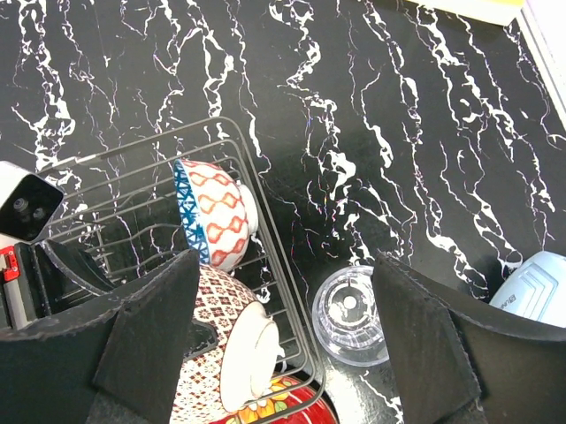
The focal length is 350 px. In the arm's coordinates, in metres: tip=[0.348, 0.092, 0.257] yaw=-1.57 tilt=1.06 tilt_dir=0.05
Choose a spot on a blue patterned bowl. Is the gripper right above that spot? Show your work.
Blue patterned bowl: at (213, 213)
Going straight down, the gripper lands at: (304, 273)
Offset right in the image ≈ -0.066 m
Offset up in the image ≈ 0.044 m
Image right, in the arm's axes = (cos(yaw), sin(yaw)) = (cos(-1.57), sin(-1.57)) = (0.001, -1.000)
Image up, in the arm's axes = (-sin(yaw), cos(yaw)) = (1.000, 0.001)
Move = offset right · image right + offset up · image up = -0.066 · (0.001, -1.000) + 0.044 · (1.000, 0.001) = (0.044, 0.066) m
Target = tip + move = (0.348, 0.092) + (0.044, 0.066) = (0.392, 0.158) m
Distance to move = √(0.044² + 0.066²) = 0.079 m
Lined up (within 0.02 m)? 0.079 ≥ 0.02, so no
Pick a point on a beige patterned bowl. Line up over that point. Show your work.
Beige patterned bowl: at (231, 354)
Going straight down, the gripper lands at: (304, 273)
Offset right in the image ≈ -0.041 m
Offset up in the image ≈ -0.055 m
Image right, in the arm's axes = (cos(yaw), sin(yaw)) = (cos(-1.57), sin(-1.57)) = (0.001, -1.000)
Image up, in the arm's axes = (-sin(yaw), cos(yaw)) = (1.000, 0.001)
Move = offset right · image right + offset up · image up = -0.041 · (0.001, -1.000) + (-0.055) · (1.000, 0.001) = (-0.055, 0.041) m
Target = tip + move = (0.348, 0.092) + (-0.055, 0.041) = (0.293, 0.133) m
Distance to move = √((-0.055)² + 0.041²) = 0.069 m
Lined up already (within 0.02 m)? 0.069 ≥ 0.02, so no
